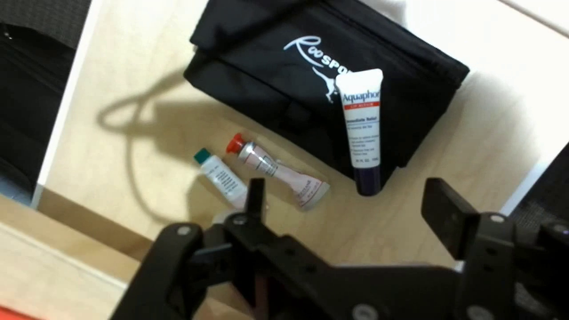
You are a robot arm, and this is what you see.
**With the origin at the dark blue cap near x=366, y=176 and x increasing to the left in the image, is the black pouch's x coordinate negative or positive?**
positive

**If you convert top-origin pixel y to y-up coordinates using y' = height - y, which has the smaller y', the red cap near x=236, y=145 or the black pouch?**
the red cap

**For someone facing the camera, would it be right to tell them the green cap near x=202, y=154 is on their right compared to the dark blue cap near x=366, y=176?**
yes

